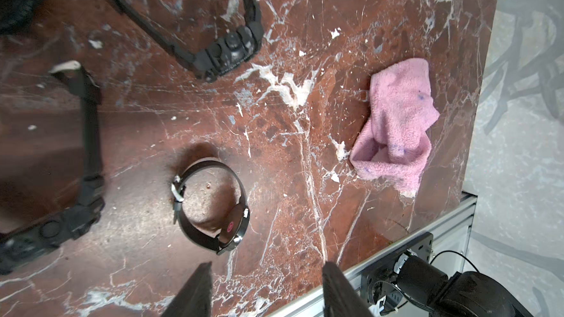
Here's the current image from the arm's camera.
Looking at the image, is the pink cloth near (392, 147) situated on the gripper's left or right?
I'd say right.

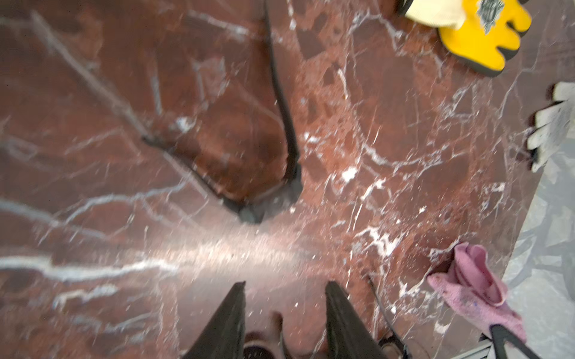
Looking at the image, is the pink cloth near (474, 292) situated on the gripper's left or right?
I'd say right.

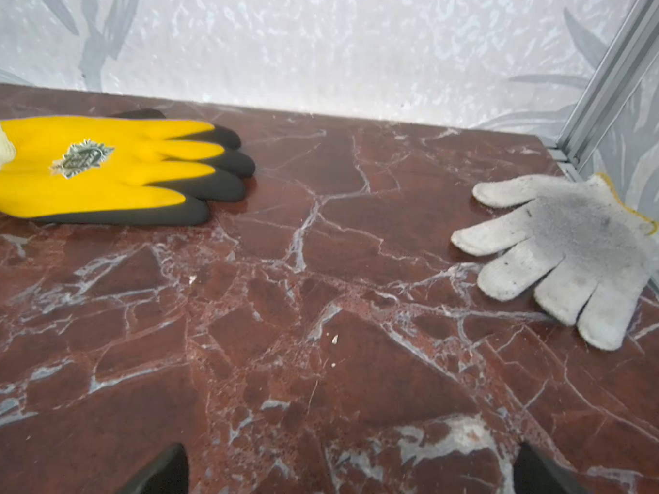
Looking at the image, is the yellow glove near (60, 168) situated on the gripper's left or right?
I'd say left.

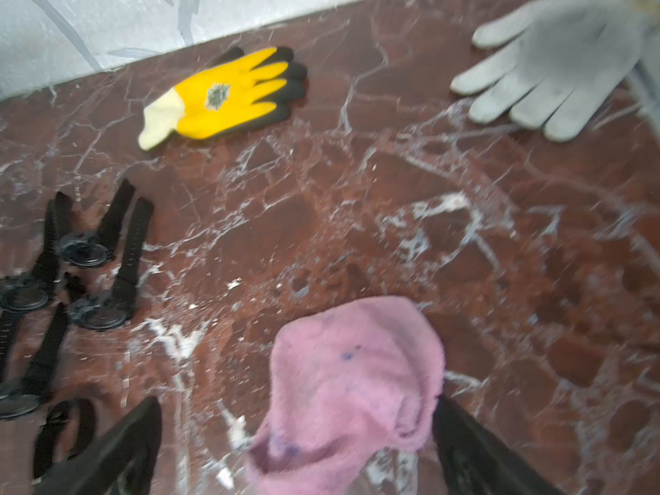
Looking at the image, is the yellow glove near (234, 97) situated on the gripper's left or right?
I'd say left.

